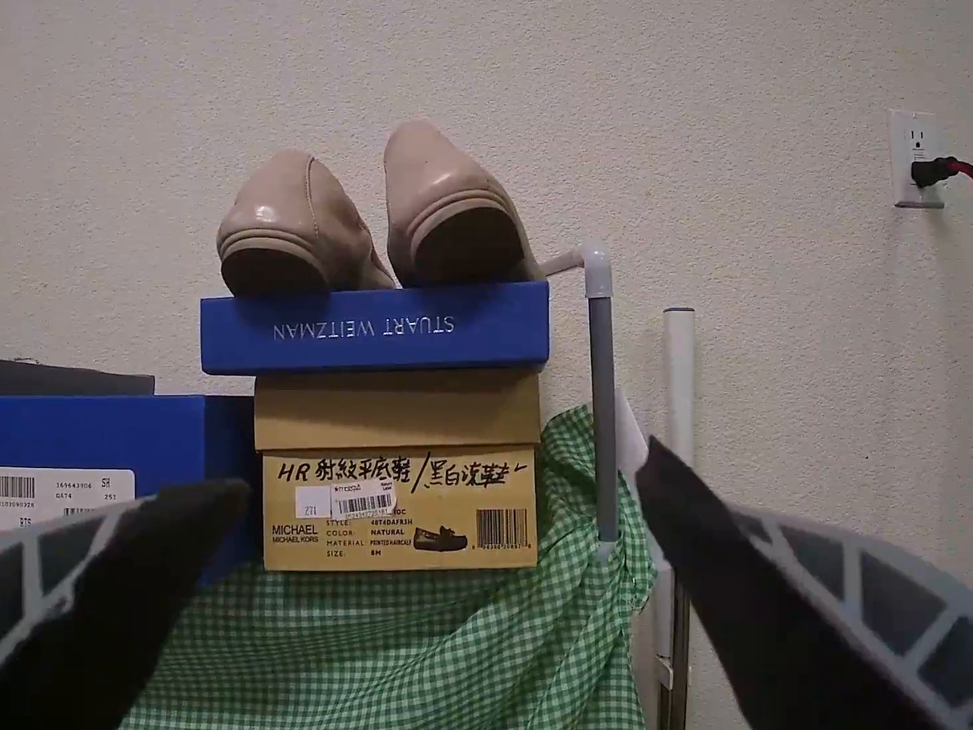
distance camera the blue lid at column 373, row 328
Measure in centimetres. Depth: 29.7 centimetres.
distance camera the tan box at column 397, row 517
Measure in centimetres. Depth: 32.3 centimetres.
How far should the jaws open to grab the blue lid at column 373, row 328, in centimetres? 3.6 centimetres
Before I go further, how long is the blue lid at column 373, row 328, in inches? Around 6.6 inches, longest side.
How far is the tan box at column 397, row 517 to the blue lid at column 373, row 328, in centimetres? Around 10.0 centimetres.
